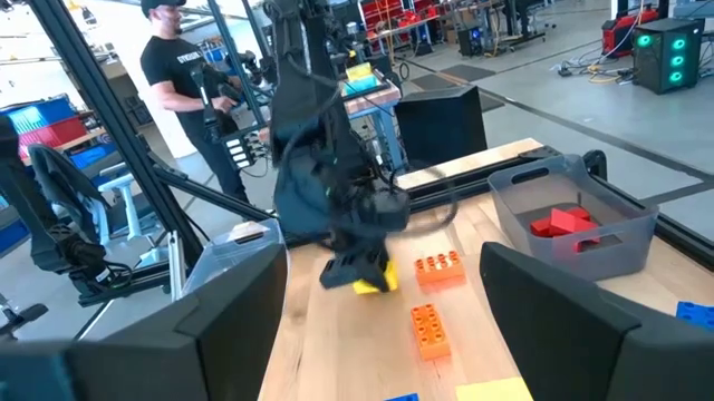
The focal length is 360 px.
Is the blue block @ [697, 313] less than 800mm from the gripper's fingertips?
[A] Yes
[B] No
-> A
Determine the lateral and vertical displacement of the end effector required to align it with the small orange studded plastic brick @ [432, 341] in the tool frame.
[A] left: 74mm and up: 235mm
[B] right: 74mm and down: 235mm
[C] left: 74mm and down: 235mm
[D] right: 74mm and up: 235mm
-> B
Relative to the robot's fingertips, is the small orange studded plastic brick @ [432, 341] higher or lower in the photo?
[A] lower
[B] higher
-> A
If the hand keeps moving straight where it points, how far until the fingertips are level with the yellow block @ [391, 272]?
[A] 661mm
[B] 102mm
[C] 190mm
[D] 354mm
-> D
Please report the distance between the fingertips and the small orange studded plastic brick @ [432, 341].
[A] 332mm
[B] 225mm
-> A
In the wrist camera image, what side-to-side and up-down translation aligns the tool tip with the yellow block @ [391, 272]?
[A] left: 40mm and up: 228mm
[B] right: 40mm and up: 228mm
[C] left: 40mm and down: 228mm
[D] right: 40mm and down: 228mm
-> D
